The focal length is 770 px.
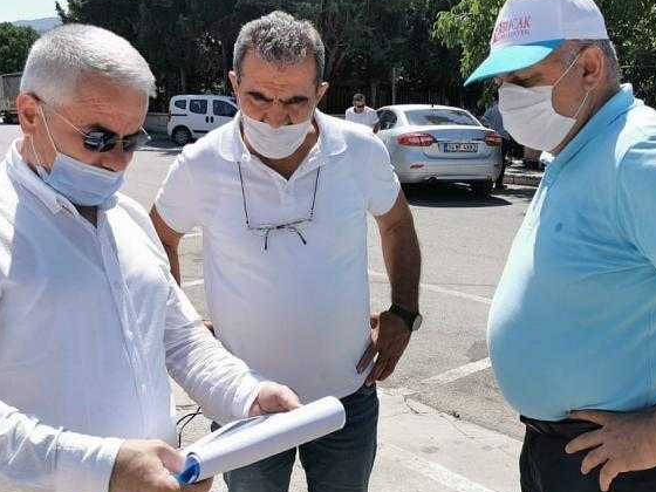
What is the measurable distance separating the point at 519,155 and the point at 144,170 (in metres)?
8.70

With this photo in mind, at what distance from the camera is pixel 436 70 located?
26668mm

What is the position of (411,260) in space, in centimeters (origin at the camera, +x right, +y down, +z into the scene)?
(31, 5, 286)

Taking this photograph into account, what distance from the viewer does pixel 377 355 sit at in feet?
8.63

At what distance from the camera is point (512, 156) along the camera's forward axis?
60.1ft

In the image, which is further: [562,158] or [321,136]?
[321,136]

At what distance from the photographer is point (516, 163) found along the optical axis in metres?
17.9

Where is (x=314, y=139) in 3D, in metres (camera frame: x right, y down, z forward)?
(-0.04, -0.35, 2.59)

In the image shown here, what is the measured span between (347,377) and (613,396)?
0.91 meters

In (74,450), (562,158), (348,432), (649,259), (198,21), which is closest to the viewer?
(74,450)

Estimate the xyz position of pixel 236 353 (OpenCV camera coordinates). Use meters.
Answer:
(-0.29, 0.34, 2.44)

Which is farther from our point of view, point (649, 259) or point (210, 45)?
point (210, 45)

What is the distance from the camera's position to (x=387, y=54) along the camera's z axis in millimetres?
26274

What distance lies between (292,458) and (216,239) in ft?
2.39

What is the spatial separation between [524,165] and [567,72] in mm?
15416

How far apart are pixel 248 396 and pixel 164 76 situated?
3392cm

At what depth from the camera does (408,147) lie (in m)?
12.2

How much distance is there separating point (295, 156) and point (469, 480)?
1.99 metres

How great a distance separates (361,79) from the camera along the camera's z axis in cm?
2962

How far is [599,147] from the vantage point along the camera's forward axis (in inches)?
70.2

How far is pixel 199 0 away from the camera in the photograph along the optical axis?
27.7 meters

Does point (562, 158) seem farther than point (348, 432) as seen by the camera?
No

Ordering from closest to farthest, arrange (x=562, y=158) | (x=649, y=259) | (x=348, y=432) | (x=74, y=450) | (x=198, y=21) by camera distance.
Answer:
(x=74, y=450) < (x=649, y=259) < (x=562, y=158) < (x=348, y=432) < (x=198, y=21)
